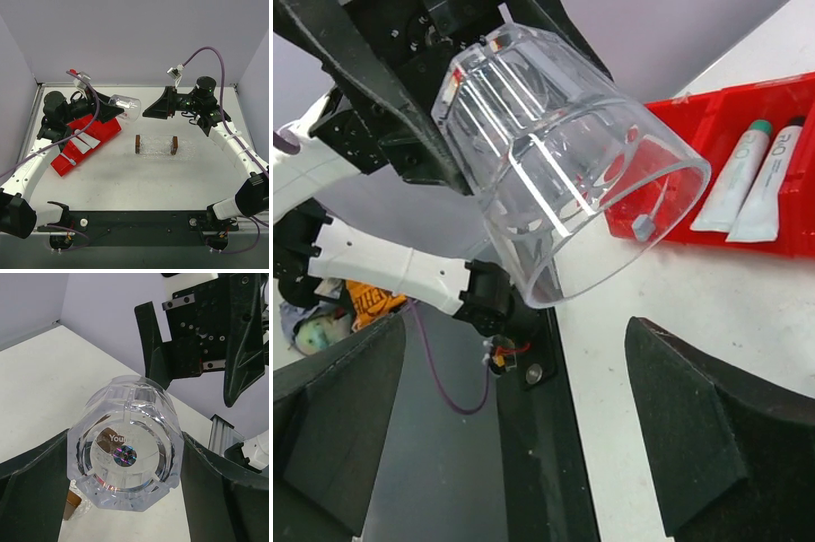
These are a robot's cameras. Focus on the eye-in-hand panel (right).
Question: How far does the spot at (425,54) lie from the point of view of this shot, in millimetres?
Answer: Estimated at 226mm.

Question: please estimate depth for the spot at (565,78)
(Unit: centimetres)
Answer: That's 15.6cm.

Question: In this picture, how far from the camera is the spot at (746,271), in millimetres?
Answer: 492mm, roughly.

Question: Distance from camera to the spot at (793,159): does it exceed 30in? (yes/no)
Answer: No.

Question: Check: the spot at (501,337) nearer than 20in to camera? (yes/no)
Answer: No.

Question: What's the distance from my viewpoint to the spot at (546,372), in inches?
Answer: Roughly 24.6in from the viewpoint.

